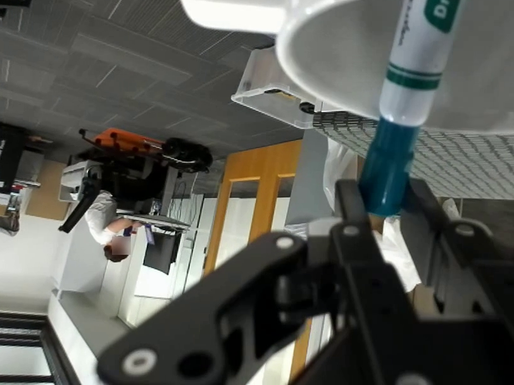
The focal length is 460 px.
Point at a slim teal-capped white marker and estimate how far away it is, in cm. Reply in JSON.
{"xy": [430, 11], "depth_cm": 13.0}
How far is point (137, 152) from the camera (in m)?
5.20
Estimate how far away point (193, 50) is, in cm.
231.9
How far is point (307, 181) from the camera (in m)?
2.83
